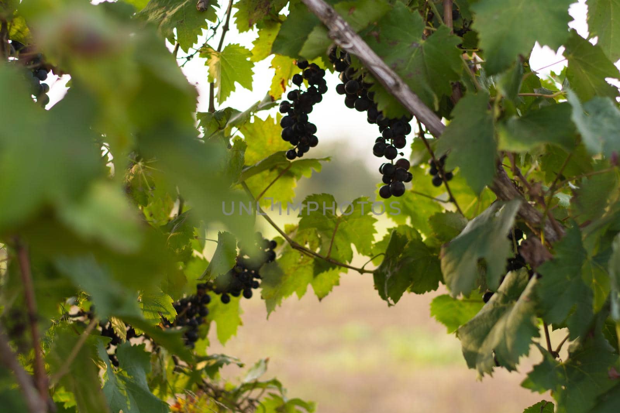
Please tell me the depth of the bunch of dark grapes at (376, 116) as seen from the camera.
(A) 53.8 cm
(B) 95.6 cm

(B)

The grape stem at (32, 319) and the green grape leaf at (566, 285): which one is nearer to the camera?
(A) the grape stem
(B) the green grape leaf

(A)

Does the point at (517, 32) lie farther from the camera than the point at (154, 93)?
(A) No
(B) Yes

(B)

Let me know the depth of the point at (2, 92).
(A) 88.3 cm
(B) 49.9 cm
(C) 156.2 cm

(B)

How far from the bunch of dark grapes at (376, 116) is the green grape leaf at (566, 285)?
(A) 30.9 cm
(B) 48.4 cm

(A)

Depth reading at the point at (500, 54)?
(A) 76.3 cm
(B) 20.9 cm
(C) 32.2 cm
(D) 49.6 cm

(A)

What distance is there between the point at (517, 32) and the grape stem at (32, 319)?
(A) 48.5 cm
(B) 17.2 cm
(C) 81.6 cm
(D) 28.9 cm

(A)

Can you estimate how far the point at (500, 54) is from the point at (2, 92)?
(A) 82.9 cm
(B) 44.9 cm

(B)

